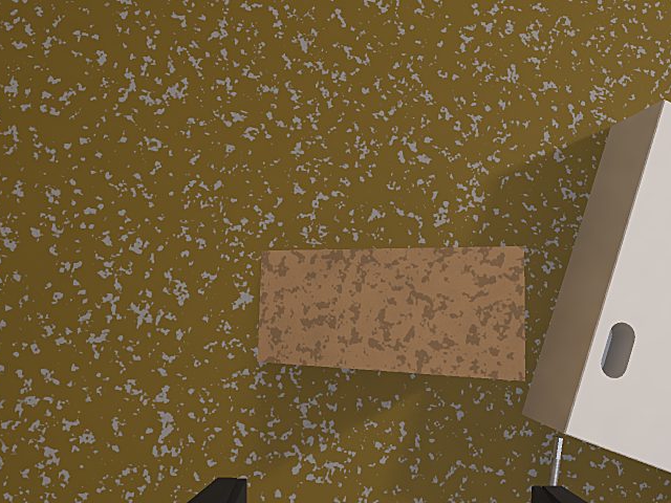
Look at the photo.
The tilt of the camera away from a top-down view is 8°.
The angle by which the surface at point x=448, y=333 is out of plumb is 61°.
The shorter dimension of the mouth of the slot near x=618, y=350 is 1.2 cm.
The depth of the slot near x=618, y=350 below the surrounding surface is 1.6 cm.
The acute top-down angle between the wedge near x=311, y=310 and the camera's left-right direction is 1°.
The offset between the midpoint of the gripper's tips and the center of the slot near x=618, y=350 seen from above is 12.0 cm.
